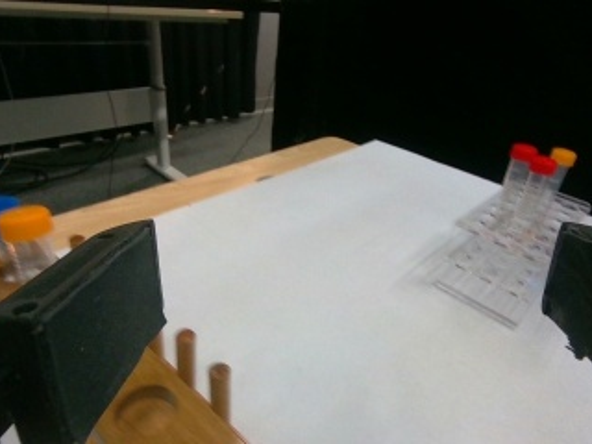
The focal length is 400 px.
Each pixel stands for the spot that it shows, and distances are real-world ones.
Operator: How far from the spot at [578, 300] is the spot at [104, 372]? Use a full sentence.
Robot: Measured in 3D, the distance from the spot at [104, 372] to the spot at [578, 300] is 8.8 centimetres.
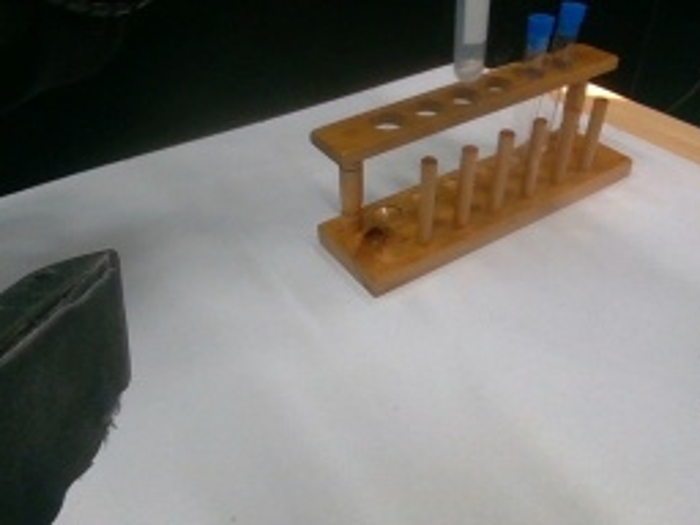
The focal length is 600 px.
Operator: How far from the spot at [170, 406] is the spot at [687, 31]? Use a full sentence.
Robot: Measured in 3D, the distance from the spot at [687, 31] to the spot at [170, 406] is 151.5 centimetres.
